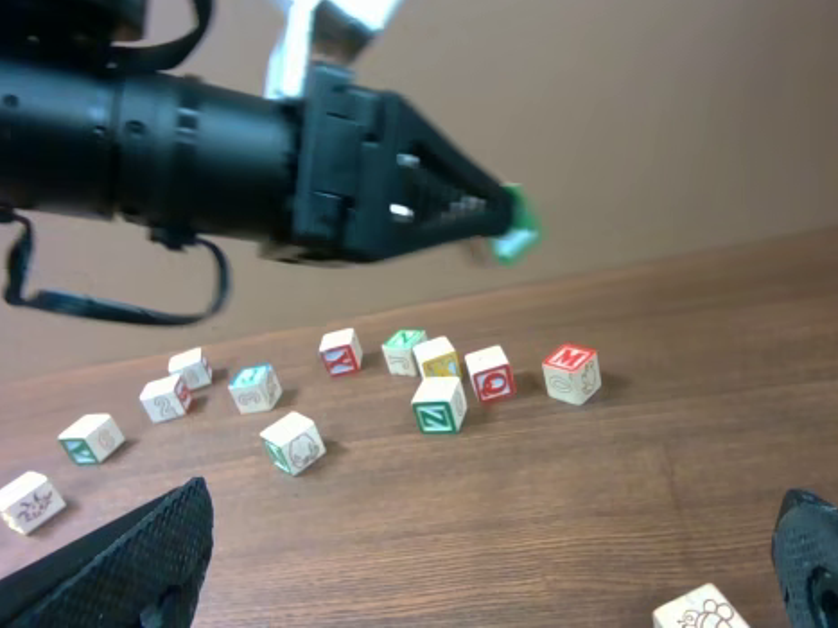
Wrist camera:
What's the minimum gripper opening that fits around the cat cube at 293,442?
0.039 m wide.
